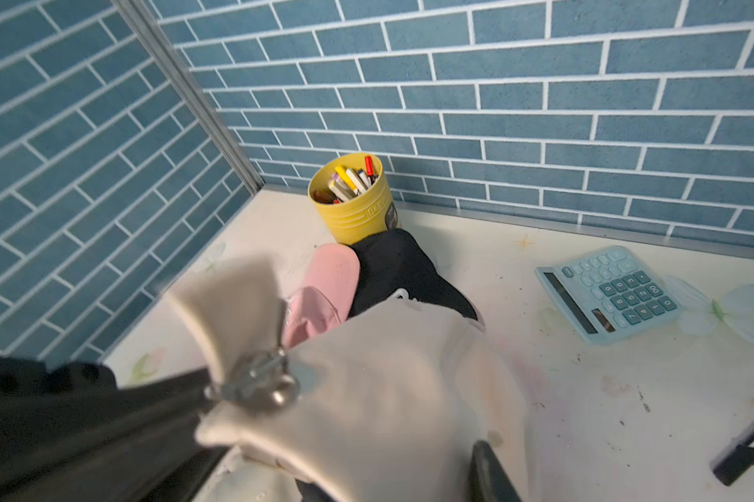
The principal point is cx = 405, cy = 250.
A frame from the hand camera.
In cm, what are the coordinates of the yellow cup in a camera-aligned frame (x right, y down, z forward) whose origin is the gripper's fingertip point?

-7.8, -11.0, 40.1

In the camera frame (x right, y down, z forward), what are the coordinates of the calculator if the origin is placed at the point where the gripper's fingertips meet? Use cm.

25.1, -1.6, 35.9

